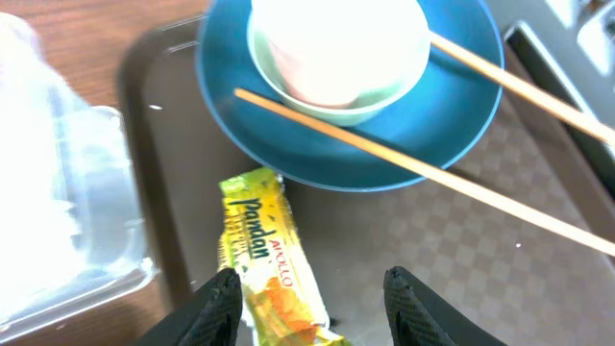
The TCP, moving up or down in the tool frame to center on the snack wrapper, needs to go 9.0 cm down.
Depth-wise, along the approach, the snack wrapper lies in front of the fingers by 6.2 cm.
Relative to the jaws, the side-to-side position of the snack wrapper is 1.4 cm to the left.
